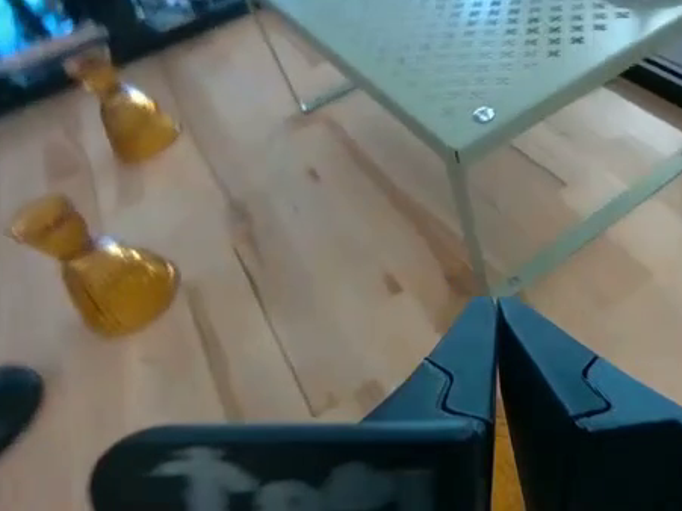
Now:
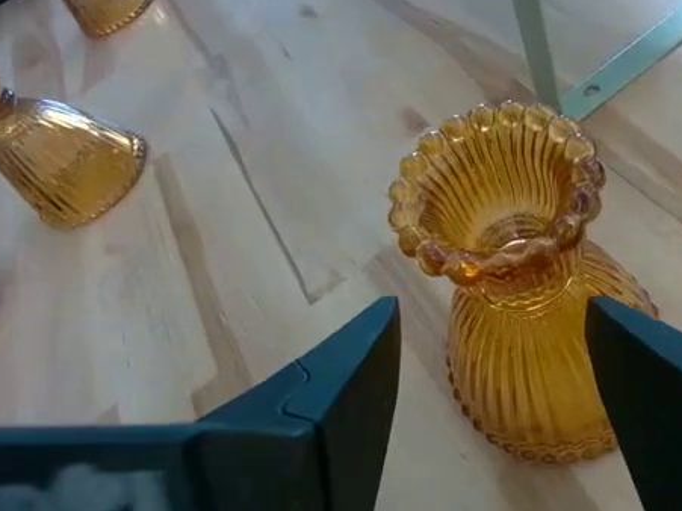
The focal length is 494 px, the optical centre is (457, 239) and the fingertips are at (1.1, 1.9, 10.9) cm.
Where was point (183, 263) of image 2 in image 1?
[212, 375]
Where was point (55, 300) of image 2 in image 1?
[99, 398]
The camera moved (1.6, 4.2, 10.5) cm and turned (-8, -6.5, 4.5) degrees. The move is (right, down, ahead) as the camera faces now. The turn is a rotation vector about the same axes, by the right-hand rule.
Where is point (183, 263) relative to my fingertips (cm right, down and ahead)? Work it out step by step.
Same point in image 1: (212, 375)
Lens distortion: small
With the camera's turn undone = (212, 375) rotated by (8, 6.5, -4.5) degrees = (292, 314)
Parallax in x = 292 - 183 = 109 px
Pixels from centre = 292 - 457 = -165 px
Depth = (focal length · move right - pixels from centre · move ahead) / parallax = (494 · 1.6 - (-165) · 10.5) / 109 = (790.4 - (-1732.5)) / 109 = 2522.9 / 109 = 23.1 cm
Right of the camera = (x - centre x) · depth / focal length = (183 - 457) · 23.1 / 494 = -12.8 cm
Down from the camera = (y - centre y) · depth / focal length = (263 - 239) · 23.1 / 494 = 1.1 cm
From the fingertips = (right, down, depth) - fingertips = (-12.8, 1.1, 23.1) - (1.1, 1.9, 10.9) = (-13.9, -0.8, 12.2) cm
Between the fingers? no
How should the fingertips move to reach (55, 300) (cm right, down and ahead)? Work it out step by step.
Same point in image 1: (99, 398)
Lens distortion: small
With the camera's turn undone = (99, 398) rotated by (8, 6.5, -4.5) degrees = (198, 339)
Parallax in x = 198 - 55 = 143 px
Pixels from centre = 198 - 457 = -259 px
Depth = (focal length · move right - pixels from centre · move ahead) / parallax = (494 · 1.6 - (-259) · 10.5) / 143 = (790.4 - (-2719.5)) / 143 = 3509.9 / 143 = 24.5 cm
Right of the camera ≈ -20.3 cm
Down from the camera ≈ 3.0 cm
From the fingertips = (right, down, depth) - fingertips = (-20.3, 3.0, 24.5) - (1.1, 1.9, 10.9) = (-21.4, 1.1, 13.6) cm
Between the fingers? no
